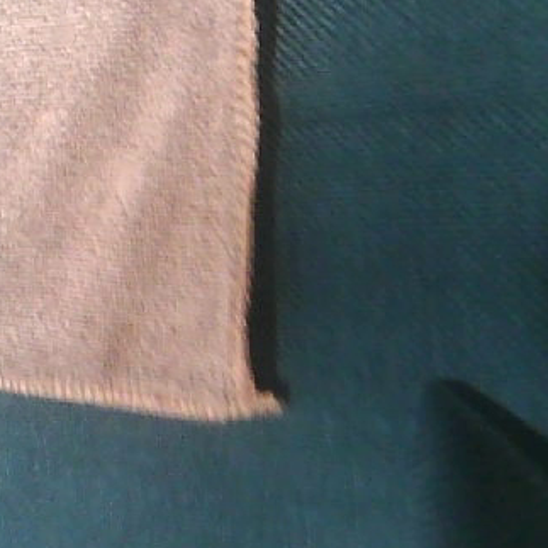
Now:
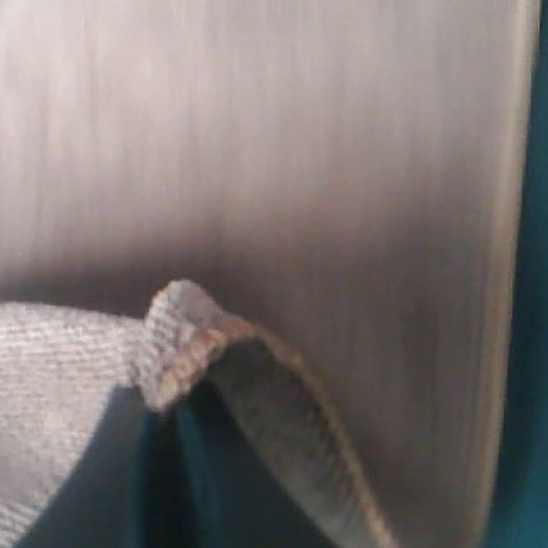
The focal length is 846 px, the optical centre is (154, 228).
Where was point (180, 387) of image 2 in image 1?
moved
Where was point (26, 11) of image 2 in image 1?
out of view
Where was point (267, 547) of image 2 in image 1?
on the gripper
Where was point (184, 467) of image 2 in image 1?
on the gripper
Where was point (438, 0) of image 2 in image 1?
out of view
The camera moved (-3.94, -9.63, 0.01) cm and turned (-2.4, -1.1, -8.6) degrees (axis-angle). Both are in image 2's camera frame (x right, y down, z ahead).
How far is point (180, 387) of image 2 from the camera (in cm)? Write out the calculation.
Match in image 1: it moved, so can't triangulate
Depth ≈ 11.1 cm
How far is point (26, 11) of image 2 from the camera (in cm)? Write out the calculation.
Match in image 1: out of view, so can't triangulate
Depth ≈ 22.0 cm
